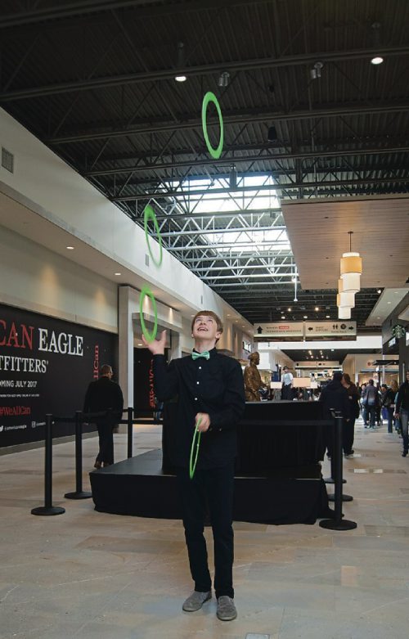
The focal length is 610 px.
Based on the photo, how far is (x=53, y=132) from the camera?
12.2 meters

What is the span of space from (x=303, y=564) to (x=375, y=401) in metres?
16.5

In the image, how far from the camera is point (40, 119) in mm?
12461

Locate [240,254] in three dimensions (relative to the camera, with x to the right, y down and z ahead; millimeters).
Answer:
(1499, -2661, 25266)

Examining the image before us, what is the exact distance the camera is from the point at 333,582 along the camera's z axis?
3877 mm

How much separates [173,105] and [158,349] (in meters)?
9.46

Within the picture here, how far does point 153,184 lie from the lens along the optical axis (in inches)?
680

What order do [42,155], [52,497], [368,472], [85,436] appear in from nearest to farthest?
[52,497] < [368,472] < [42,155] < [85,436]

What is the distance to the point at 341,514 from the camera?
18.2 ft

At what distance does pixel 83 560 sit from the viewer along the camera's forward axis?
4.43 metres

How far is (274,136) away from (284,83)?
5.49ft

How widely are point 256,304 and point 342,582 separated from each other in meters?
34.3

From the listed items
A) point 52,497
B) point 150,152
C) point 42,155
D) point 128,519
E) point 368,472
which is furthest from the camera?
point 150,152

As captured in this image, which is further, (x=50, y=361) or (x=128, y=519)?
(x=50, y=361)

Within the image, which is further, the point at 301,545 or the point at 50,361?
the point at 50,361

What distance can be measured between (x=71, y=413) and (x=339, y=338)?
30872mm

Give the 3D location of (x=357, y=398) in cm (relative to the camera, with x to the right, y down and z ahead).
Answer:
(328, 168, 1313)

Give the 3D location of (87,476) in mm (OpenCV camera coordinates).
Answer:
(-1614, 2160, 8438)

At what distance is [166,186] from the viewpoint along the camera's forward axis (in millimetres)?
17141

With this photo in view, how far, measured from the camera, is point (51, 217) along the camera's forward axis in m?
11.6

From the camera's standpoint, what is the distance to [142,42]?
966 centimetres

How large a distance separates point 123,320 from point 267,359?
27336 mm

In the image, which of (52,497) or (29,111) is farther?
(29,111)
